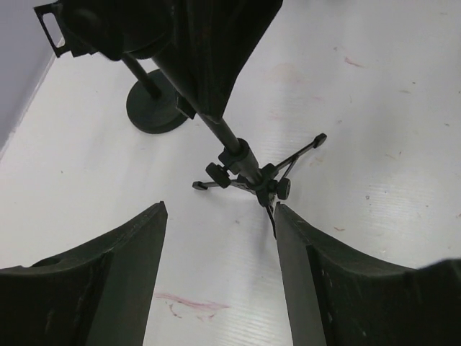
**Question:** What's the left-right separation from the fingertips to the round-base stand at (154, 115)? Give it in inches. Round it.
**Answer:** Left 4 in

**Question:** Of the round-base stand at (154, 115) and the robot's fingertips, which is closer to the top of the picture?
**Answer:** The round-base stand at (154, 115)

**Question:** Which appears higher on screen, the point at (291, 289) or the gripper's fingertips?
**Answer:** The gripper's fingertips

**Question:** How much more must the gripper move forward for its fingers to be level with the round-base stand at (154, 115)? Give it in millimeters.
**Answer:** Approx. 261 mm

